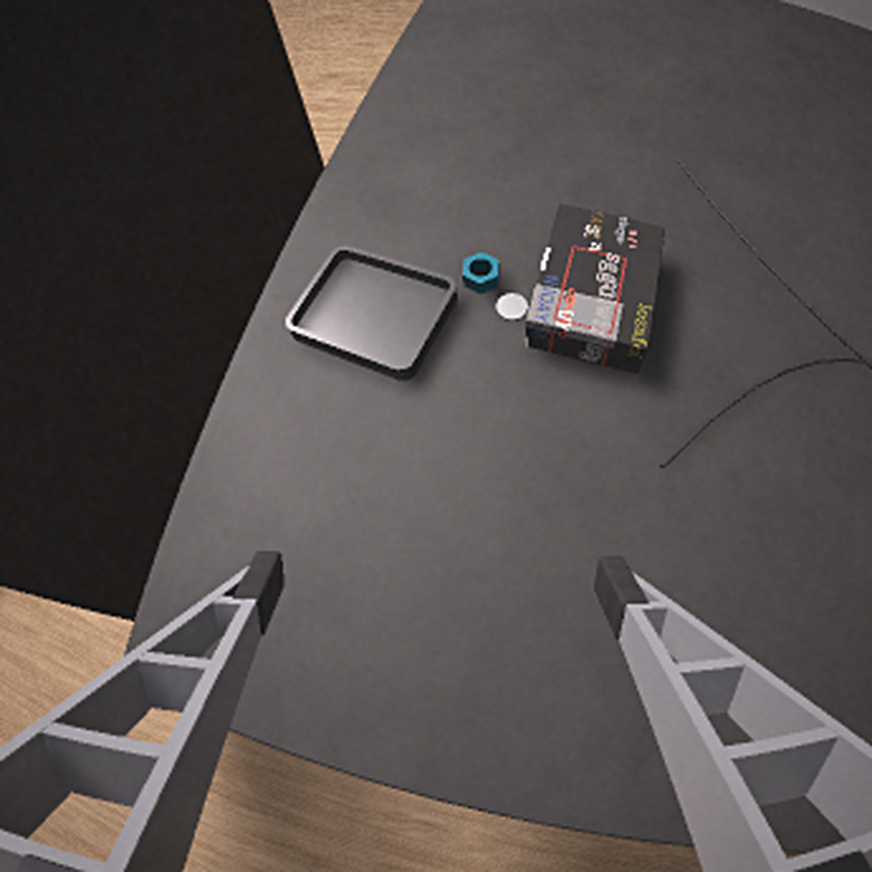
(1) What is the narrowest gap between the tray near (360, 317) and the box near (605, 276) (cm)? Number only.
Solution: 5.7
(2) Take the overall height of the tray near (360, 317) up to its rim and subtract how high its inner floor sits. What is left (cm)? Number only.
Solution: 1.2
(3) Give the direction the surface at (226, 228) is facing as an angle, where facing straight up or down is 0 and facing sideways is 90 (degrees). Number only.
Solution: 90
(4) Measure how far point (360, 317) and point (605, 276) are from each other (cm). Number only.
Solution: 17.5
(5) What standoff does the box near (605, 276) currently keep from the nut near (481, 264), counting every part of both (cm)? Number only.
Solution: 3.1
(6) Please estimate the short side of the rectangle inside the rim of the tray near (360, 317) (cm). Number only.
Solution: 7.5
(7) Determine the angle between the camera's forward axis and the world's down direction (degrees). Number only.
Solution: 24
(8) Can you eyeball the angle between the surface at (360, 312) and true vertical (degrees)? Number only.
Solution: 90
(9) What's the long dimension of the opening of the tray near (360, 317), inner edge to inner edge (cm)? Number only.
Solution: 9.6
